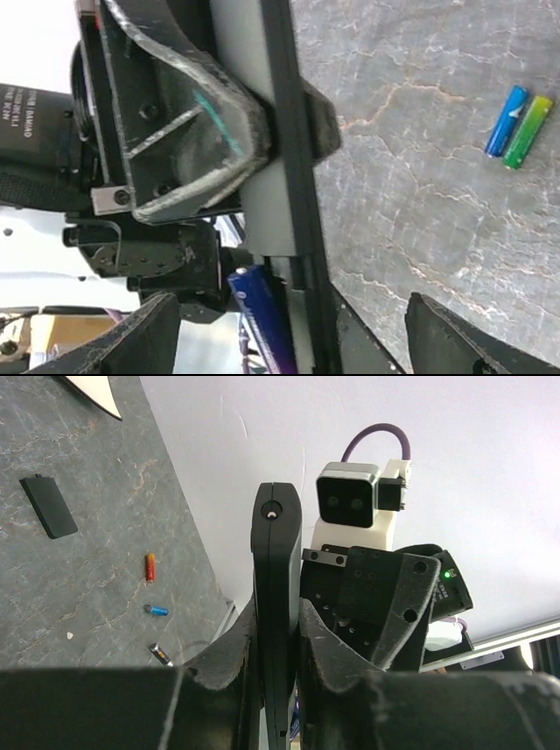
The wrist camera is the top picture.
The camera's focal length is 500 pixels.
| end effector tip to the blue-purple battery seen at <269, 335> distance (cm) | 1.1 |
